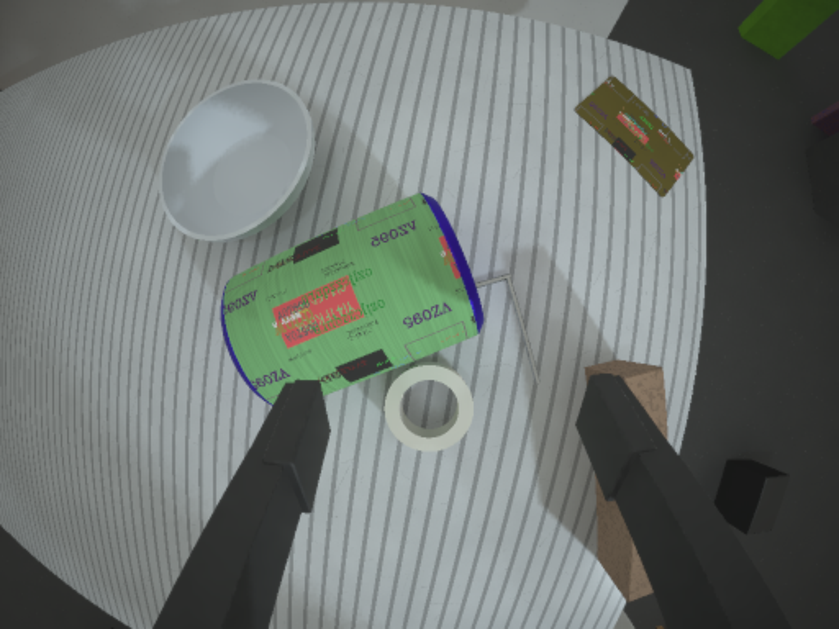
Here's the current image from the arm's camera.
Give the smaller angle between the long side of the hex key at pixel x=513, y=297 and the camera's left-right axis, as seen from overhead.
Approx. 74 deg.
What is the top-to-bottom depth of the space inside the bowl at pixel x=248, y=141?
Approx. 0.032 m.
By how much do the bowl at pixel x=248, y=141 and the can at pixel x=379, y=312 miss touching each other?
Approx. 0.022 m.
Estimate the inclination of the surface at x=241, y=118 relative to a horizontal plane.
Approx. 44 deg.
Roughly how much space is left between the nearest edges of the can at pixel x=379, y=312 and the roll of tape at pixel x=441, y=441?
Approx. 0.008 m.
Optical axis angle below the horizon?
Approx. 87 deg.
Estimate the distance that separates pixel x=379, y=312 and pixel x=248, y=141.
Approx. 0.172 m.
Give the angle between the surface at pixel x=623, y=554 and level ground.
Approx. 88 deg.
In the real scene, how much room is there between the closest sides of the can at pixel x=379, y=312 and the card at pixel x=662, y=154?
Approx. 0.131 m.
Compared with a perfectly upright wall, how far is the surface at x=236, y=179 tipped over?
Approx. 90 deg.
